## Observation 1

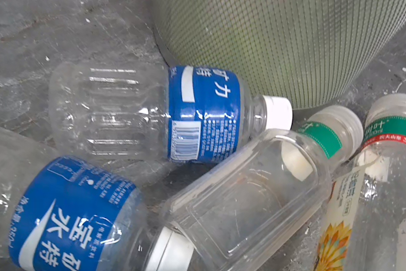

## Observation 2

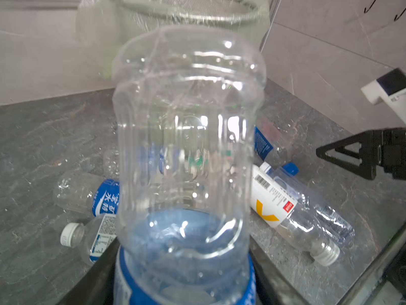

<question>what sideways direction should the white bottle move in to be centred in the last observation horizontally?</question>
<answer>Left.</answer>
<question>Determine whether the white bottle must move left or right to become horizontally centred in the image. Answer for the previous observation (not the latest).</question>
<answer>Right.</answer>
